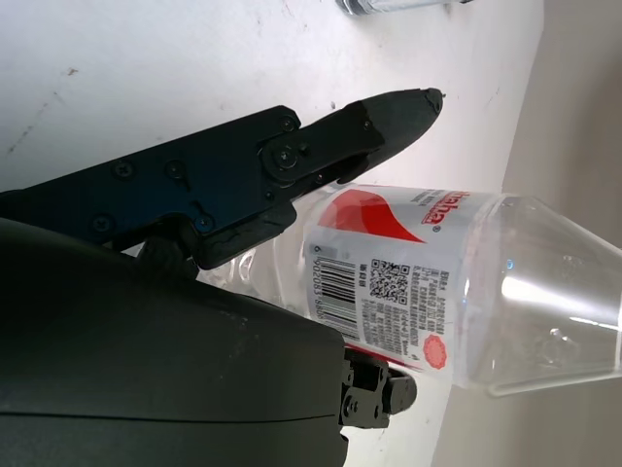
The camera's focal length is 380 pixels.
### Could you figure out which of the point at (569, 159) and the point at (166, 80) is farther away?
the point at (569, 159)

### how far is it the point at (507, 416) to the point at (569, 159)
roughly 49.9 cm

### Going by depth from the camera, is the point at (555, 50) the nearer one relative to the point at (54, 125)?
no

